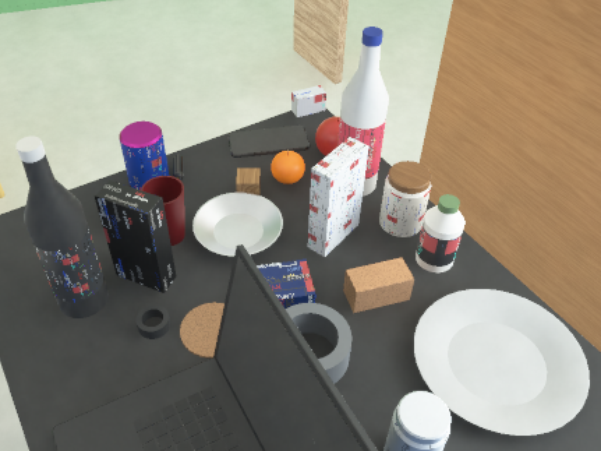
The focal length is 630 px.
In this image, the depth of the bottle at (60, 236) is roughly 805 mm.
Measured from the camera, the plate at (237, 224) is 1069 mm away.
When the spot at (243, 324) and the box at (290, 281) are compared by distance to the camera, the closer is the spot at (243, 324).
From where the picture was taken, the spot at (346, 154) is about 943 mm away.
